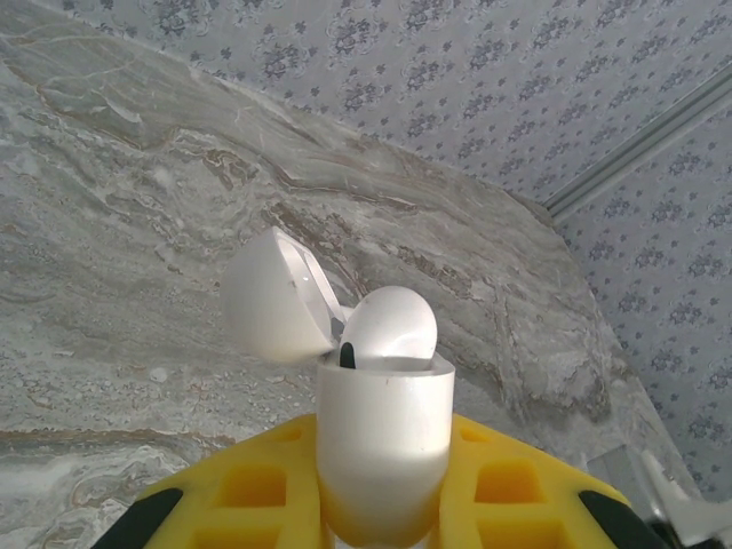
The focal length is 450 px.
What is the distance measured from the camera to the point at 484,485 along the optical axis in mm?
73

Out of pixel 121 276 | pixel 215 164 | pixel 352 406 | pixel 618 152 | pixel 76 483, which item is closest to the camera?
pixel 352 406

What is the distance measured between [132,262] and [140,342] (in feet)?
0.20

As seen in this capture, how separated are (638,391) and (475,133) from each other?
0.49 metres

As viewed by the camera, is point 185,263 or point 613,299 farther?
point 613,299

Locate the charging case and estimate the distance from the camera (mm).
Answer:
(383,436), 67 mm

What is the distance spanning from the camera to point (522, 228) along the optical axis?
76.9 centimetres

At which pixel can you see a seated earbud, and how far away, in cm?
(395,326), 7.6 cm

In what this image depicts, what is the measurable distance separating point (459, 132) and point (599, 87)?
0.23m

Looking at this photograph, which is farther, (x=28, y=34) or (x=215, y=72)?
(x=215, y=72)

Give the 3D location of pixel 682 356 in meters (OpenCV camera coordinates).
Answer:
(0.548, 0.140, 0.763)

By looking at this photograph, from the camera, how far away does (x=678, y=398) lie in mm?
761

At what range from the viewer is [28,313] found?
0.846ft

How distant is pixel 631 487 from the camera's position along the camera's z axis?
0.18 m

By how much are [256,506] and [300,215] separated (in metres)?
0.39

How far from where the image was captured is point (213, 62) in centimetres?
48.7

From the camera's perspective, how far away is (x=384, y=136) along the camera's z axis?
648 millimetres

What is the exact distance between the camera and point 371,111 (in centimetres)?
60.5

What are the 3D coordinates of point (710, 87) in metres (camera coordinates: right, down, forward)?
(0.578, -0.312, 0.740)
